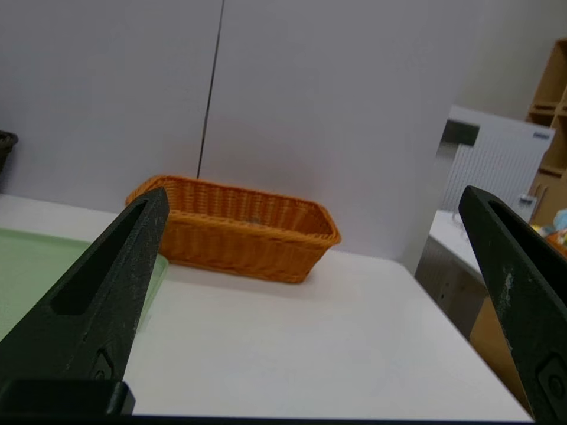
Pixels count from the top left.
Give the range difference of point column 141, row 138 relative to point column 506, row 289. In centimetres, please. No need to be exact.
55cm
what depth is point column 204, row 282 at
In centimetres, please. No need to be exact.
50cm
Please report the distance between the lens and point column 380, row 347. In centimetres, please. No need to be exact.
44cm
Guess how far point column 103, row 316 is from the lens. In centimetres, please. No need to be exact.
8cm
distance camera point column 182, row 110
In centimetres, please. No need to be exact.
63cm
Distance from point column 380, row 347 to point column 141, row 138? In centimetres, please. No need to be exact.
49cm
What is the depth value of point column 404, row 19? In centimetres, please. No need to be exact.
61cm
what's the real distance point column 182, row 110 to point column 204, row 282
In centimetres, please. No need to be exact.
30cm
